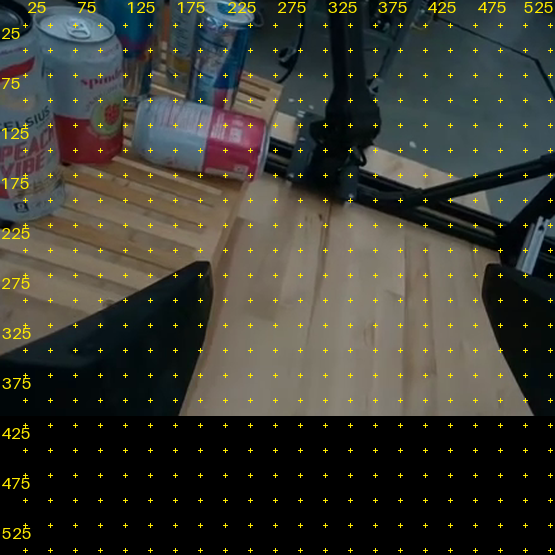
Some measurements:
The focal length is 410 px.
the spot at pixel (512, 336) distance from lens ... 0.09 metres
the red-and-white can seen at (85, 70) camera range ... 0.33 metres
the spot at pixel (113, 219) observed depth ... 0.37 metres
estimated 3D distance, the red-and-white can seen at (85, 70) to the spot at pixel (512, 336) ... 0.34 metres
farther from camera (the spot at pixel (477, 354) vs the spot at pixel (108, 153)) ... the spot at pixel (477, 354)
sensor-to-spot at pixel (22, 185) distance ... 0.32 metres
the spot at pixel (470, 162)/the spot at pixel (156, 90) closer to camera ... the spot at pixel (156, 90)
